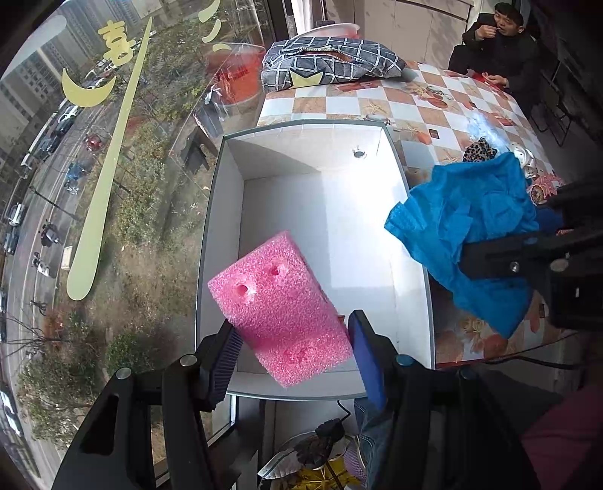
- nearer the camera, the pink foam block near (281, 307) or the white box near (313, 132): pink foam block
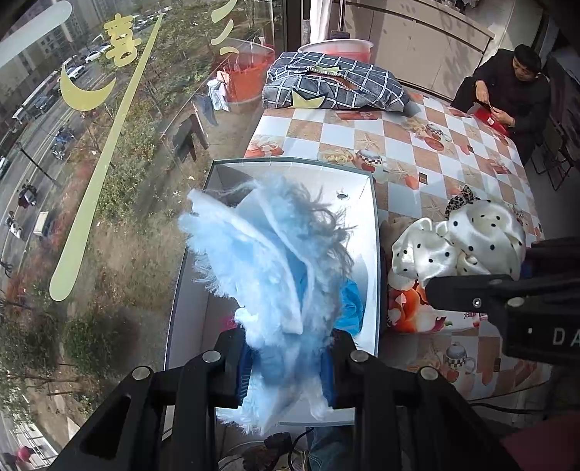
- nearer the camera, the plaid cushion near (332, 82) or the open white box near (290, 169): open white box
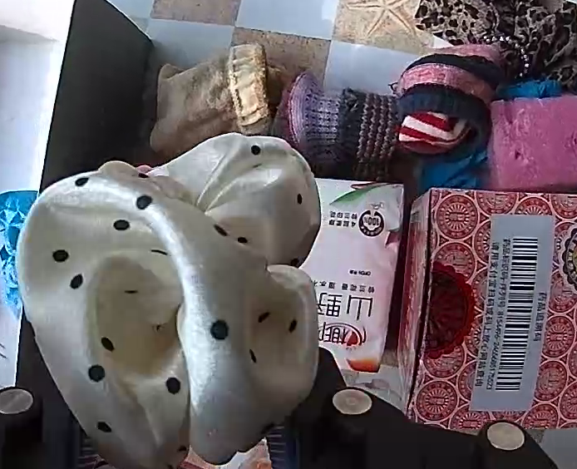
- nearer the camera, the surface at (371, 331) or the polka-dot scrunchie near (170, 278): polka-dot scrunchie near (170, 278)
